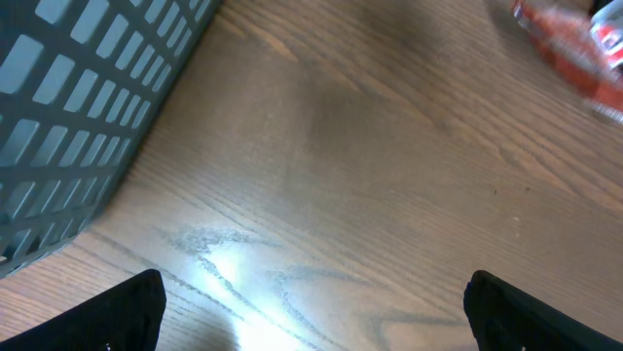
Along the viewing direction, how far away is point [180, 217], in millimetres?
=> About 328mm.
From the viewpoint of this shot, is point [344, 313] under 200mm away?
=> no
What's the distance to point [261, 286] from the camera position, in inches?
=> Approximately 13.1in.
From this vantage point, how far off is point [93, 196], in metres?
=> Looks like 0.274m.
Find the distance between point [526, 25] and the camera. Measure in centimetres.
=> About 35.4cm.
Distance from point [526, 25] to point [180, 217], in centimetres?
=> Around 43.6cm, point to point.
